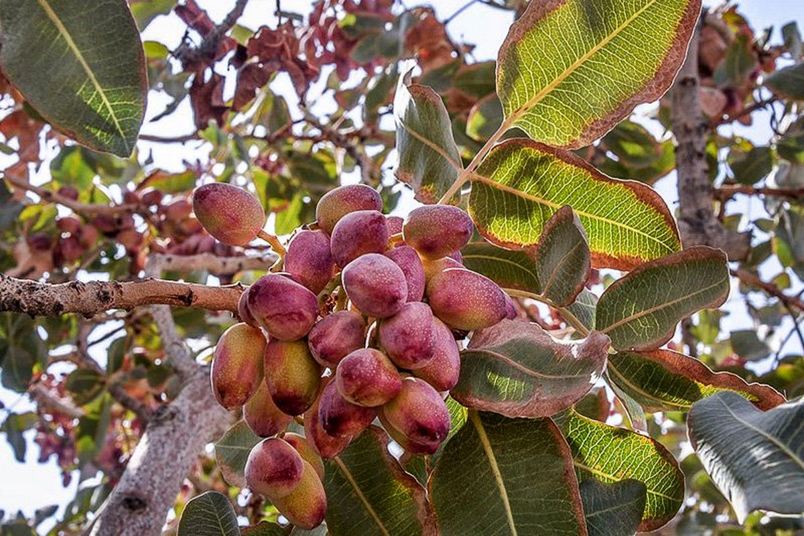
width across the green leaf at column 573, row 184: 1.1 in.
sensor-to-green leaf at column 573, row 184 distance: 13.5 in.
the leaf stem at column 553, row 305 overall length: 1.1 in.
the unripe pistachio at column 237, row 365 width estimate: 0.5 in.
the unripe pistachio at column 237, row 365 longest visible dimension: 0.8 in.
